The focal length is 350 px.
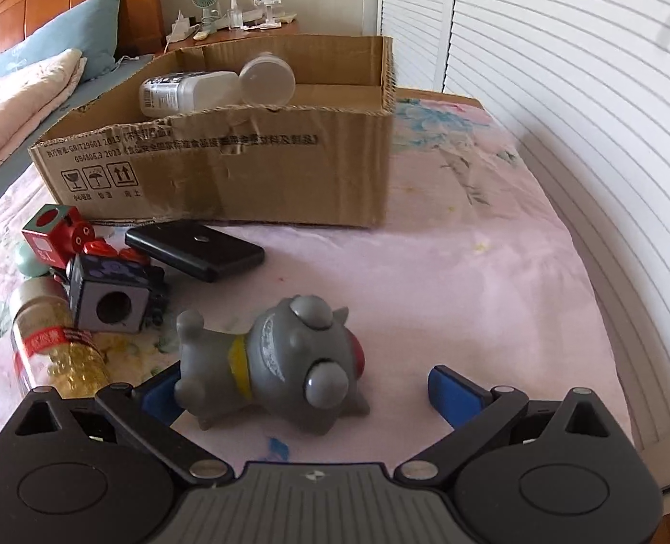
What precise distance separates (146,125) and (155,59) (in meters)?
0.225

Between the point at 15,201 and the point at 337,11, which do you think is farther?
the point at 337,11

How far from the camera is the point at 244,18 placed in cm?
102.3

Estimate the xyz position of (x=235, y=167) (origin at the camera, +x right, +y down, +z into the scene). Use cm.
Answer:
(-5.3, -5.7, 18.3)

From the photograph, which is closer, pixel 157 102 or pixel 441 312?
pixel 441 312

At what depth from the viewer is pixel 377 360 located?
0.519ft

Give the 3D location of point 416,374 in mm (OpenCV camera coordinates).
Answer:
(37, 45, 153)

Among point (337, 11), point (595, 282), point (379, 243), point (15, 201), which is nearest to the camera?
point (379, 243)

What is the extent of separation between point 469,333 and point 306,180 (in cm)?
11.5

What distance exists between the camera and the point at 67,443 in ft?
0.159

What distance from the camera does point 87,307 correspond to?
12.9 cm

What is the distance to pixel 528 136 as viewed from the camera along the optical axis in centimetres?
42.8

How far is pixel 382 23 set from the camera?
3.748 ft

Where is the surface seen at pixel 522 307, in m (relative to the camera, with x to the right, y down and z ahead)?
(0.101, 0.018, 0.173)

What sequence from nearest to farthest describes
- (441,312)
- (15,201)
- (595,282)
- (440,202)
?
(441,312) < (440,202) < (15,201) < (595,282)

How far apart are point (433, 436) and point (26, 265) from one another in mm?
270

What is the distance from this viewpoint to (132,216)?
217 mm

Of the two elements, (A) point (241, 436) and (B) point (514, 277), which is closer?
(A) point (241, 436)

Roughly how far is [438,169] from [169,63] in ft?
1.040

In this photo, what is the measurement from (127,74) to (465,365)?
3.724ft

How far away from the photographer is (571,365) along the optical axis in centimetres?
14.9

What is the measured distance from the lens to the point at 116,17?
0.827m

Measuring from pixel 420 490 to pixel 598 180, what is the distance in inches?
15.79
